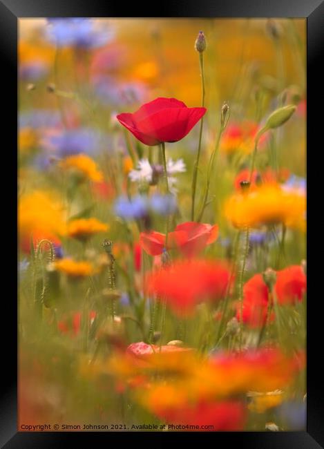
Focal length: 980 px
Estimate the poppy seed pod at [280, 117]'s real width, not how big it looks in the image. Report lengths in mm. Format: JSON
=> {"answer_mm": 10}
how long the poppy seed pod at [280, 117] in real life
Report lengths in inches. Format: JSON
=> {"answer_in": 1.0}
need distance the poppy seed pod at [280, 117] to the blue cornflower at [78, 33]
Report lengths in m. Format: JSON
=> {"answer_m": 0.143}
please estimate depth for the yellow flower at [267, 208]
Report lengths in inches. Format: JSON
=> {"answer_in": 25.0}
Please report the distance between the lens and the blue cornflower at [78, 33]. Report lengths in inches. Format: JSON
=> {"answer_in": 25.2}
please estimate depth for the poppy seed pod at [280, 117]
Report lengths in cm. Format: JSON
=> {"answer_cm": 63.0}
